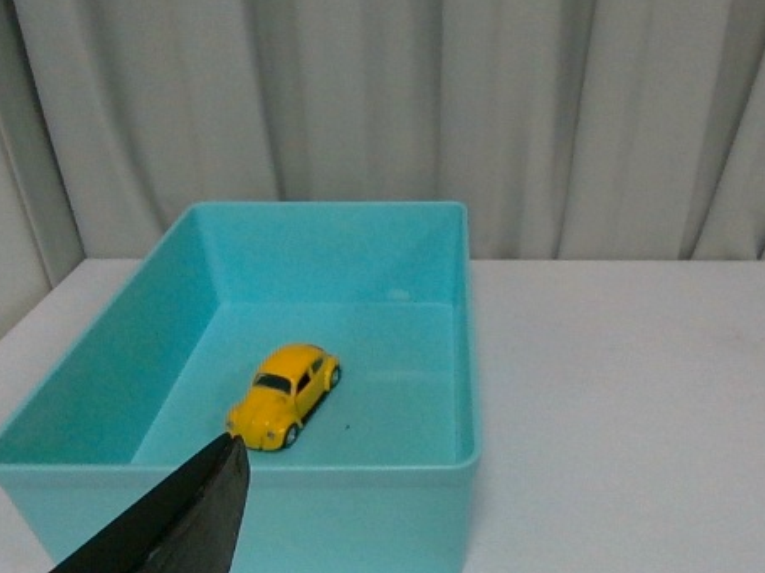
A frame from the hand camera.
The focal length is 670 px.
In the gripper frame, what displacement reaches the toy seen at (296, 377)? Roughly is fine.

11 centimetres left, 20 centimetres down and 29 centimetres forward

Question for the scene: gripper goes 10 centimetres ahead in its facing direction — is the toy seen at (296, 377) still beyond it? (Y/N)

Y

